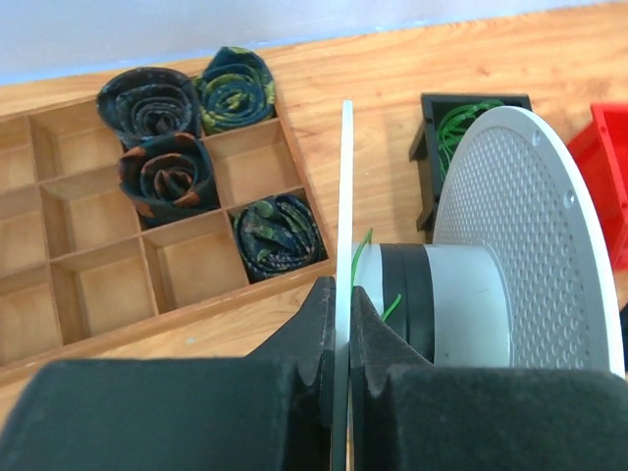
Comparing pixel (159, 323) and pixel (533, 315), the more distant object is pixel (159, 323).
The camera is separated from pixel (333, 134) by 0.515 metres.
Pixel (571, 323) lies at roughly 0.106 metres from the camera.
The depth of pixel (360, 116) is 0.525 metres.
The camera's distance to pixel (76, 286) comes out to 0.447 metres.
The vector from pixel (360, 116) to pixel (533, 315) has a length of 0.434 metres.
